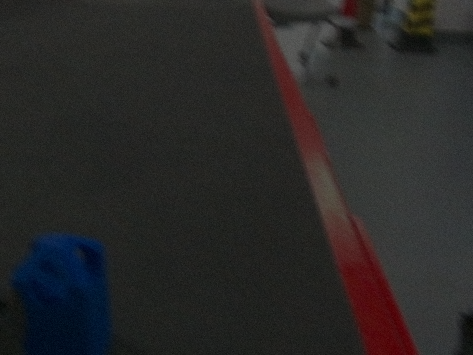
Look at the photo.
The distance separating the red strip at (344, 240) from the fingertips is 41 cm.
